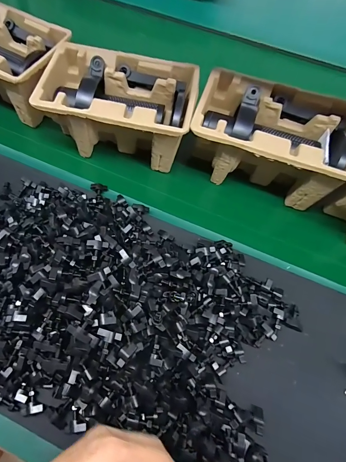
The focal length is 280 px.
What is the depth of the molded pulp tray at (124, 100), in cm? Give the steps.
Edges: (33, 90), (191, 121)
Physical size ≈ 25.8 cm
Size in the image = sqrt((191 - 33)^2 + (121 - 90)^2) = 161 px
Depth = focal length * physical size / size in the image = 280 * 25.8 / 161 = 44.9 cm
